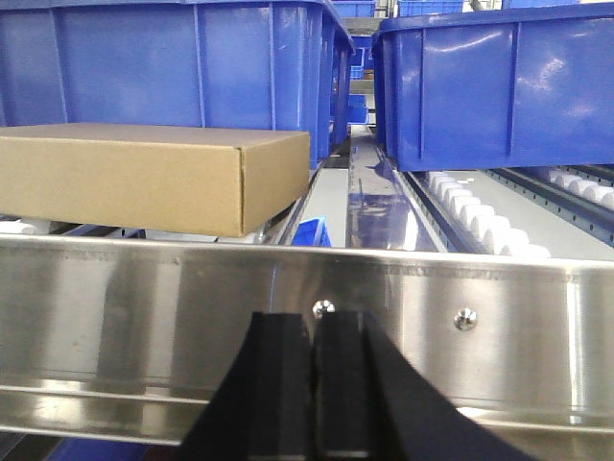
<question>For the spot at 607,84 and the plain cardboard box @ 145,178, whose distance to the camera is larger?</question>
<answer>The spot at 607,84</answer>
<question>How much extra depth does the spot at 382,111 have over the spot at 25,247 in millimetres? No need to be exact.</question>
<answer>503 mm</answer>
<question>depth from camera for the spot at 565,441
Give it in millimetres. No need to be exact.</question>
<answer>196 mm</answer>
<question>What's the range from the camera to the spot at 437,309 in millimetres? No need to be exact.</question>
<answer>199 mm</answer>
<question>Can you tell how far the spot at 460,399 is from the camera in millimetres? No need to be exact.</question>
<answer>200 mm</answer>
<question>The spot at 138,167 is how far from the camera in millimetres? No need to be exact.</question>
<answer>287 mm</answer>
